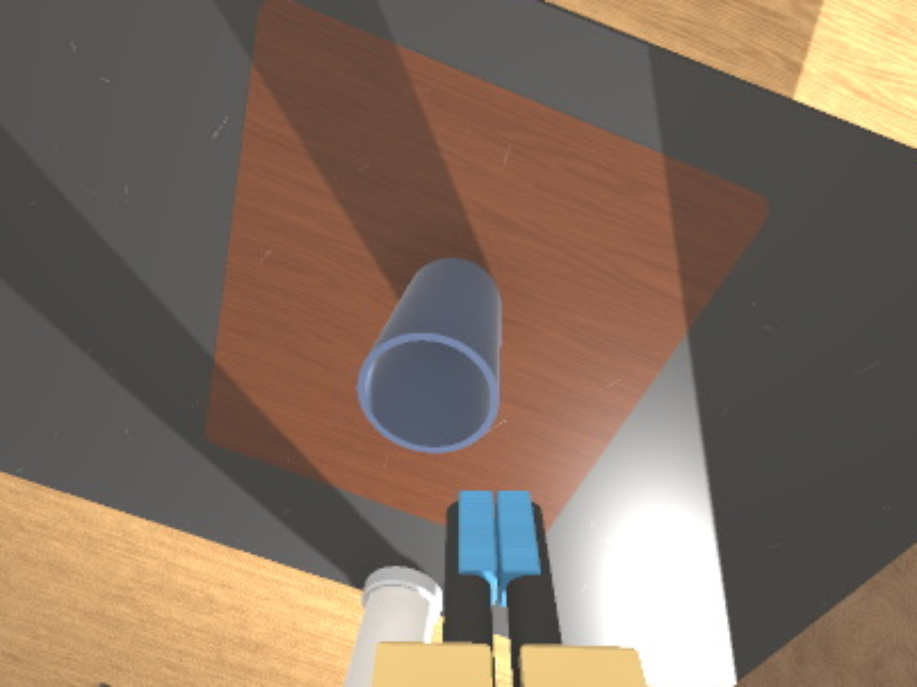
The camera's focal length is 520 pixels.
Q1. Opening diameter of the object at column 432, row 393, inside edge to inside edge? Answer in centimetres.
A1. 7.2 cm

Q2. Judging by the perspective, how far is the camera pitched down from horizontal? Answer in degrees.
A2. 62 degrees

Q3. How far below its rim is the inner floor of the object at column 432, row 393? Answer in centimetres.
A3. 12.3 cm

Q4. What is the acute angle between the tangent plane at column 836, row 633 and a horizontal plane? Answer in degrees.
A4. 90 degrees

